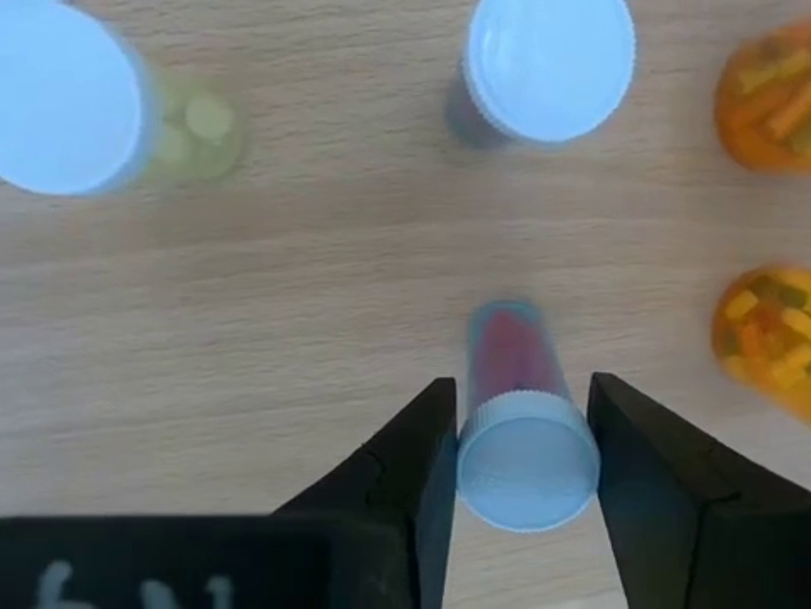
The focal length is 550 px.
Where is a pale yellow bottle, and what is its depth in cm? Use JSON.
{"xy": [44, 93], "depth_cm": 7.4}
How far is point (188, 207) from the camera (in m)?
0.14
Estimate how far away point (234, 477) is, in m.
0.15
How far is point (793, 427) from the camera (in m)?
0.17
